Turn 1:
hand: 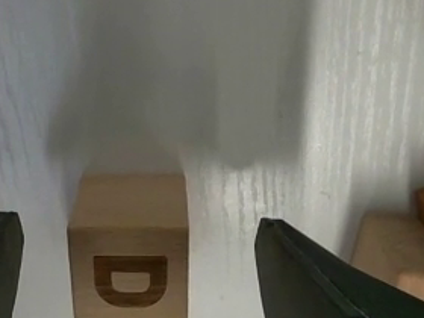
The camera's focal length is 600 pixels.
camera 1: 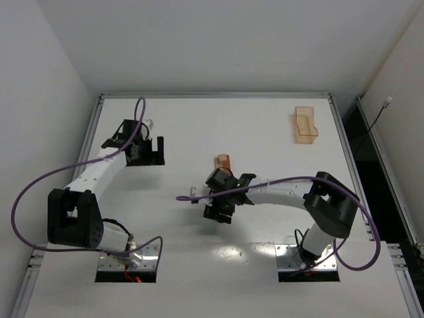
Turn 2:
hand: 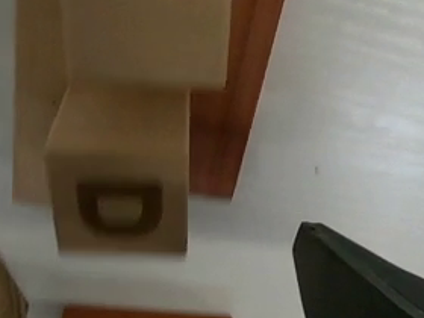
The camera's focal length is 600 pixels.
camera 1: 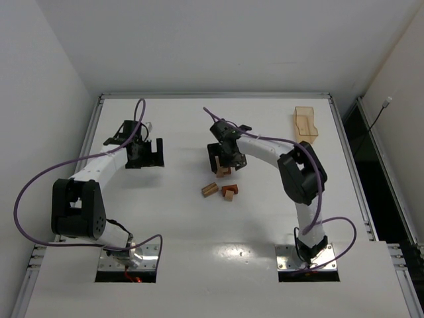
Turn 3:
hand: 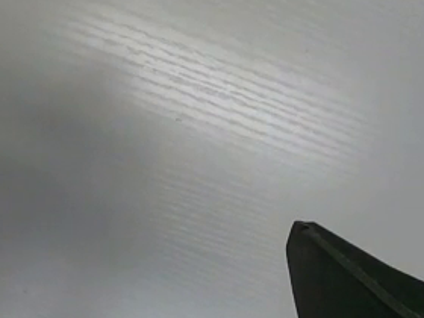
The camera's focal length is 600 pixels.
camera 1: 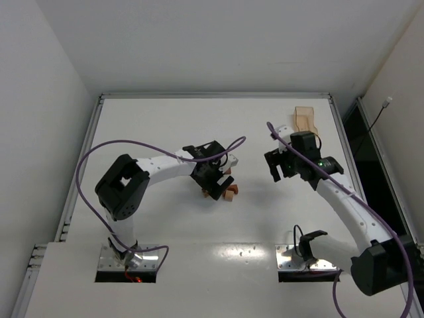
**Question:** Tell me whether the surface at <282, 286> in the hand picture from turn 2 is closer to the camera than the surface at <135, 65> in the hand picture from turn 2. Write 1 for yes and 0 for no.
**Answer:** 0

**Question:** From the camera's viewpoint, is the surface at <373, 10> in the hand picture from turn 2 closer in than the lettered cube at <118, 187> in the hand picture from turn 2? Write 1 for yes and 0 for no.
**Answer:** 0

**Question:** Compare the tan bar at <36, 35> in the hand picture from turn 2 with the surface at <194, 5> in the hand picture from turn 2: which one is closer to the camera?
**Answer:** surface at <194, 5> in the hand picture from turn 2

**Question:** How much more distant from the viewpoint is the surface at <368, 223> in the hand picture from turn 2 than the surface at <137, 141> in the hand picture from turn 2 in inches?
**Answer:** 2.7

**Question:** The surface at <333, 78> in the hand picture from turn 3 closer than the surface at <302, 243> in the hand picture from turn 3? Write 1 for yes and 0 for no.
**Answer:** 0

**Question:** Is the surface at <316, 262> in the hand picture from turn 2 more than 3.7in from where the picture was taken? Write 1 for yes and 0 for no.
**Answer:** 1

